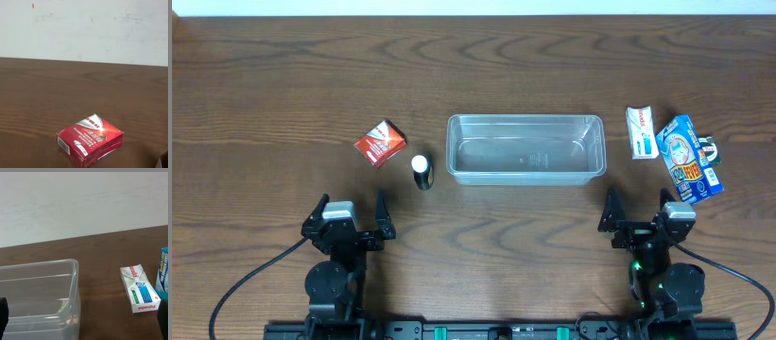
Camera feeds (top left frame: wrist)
Query: width of the small red box at pixel x=89, y=141 (millimetres)? Leave out the unit.
Result: 86
Query: What distance is the small red box at pixel x=89, y=141 from the camera at (millimetres)? Leave out the unit.
Result: 278
